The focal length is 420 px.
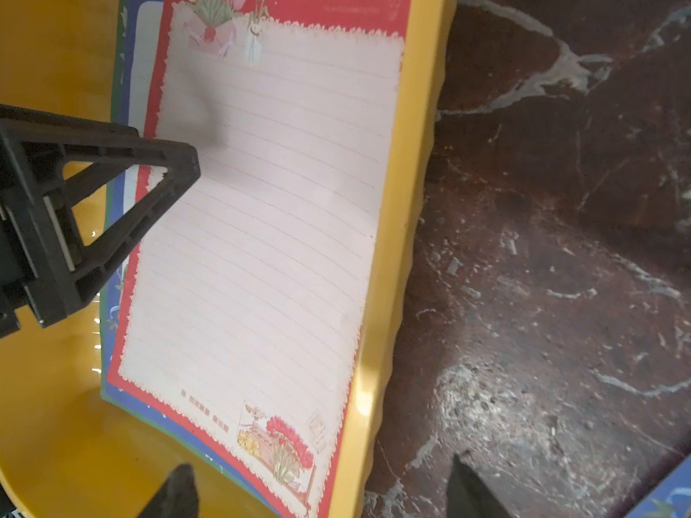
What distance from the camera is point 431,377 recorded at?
193mm

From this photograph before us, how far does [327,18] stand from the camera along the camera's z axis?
0.17 meters

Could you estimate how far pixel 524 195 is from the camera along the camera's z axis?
0.543 ft

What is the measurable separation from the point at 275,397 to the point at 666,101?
0.20 m

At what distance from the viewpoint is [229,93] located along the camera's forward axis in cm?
20.4

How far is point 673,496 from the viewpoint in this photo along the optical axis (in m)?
0.16

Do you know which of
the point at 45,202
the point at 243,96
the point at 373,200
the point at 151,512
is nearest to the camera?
the point at 151,512

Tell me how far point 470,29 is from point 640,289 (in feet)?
0.35

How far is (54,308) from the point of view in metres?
0.15

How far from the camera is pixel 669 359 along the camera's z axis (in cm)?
15.4

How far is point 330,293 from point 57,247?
0.11m

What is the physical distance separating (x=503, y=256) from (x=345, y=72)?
9.5cm

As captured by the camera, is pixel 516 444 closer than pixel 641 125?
No

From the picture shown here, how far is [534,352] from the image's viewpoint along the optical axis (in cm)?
17.3

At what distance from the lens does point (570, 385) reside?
169mm

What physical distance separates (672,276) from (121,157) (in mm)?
202

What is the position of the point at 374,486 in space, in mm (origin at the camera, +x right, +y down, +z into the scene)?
(13, 104, 216)

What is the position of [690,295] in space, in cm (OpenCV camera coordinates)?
(11.3, 1.1, 14.8)

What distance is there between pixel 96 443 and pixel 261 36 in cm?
26.1

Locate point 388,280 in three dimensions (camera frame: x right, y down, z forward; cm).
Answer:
(1.1, 0.5, 11.6)

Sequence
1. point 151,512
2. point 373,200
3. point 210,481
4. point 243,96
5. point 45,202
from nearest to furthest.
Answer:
point 151,512 < point 45,202 < point 373,200 < point 243,96 < point 210,481

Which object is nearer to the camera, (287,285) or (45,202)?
(45,202)

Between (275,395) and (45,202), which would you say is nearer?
(45,202)
